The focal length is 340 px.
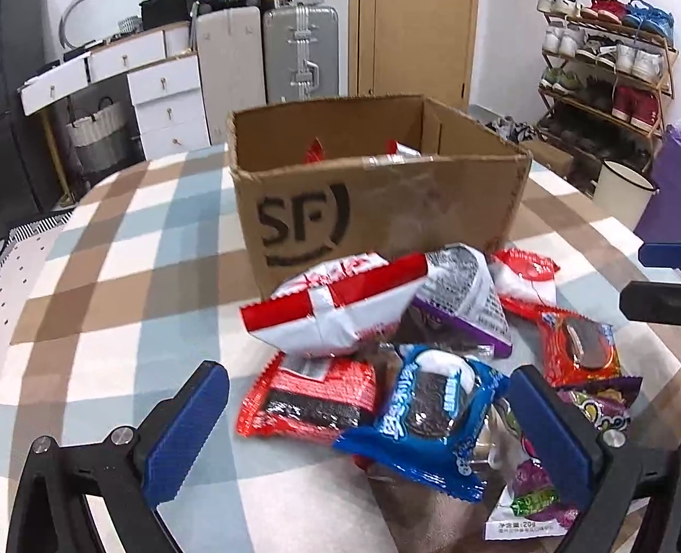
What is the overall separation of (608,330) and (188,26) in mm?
2270

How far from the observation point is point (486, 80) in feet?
9.262

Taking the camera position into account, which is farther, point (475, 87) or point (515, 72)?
point (475, 87)

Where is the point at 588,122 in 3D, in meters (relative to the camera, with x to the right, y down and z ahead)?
(1.613, -1.017, 1.591)

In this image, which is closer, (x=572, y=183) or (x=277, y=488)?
(x=277, y=488)

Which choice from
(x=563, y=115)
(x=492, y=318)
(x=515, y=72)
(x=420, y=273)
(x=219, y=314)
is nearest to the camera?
(x=420, y=273)

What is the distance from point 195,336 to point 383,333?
0.593ft

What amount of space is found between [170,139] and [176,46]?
59.9 centimetres

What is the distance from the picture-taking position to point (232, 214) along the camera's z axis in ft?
1.445

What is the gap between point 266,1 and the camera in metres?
1.561

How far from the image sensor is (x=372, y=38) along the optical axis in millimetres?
2570

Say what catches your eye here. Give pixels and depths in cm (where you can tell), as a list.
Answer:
- open cardboard box (376, 210): 25.5 cm
- red packet (311, 400): 20.3 cm
- red-and-white bag (333, 308): 20.4 cm
- shoe rack (605, 73)
- blue cookie packet (425, 406): 17.1 cm

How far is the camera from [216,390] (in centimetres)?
9.8

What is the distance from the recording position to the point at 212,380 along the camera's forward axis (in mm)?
97

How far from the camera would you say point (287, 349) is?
0.671 ft

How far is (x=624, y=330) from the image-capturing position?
262 millimetres

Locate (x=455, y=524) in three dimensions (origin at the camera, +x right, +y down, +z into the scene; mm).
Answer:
(70, 161, 163)

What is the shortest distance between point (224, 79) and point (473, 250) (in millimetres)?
1964
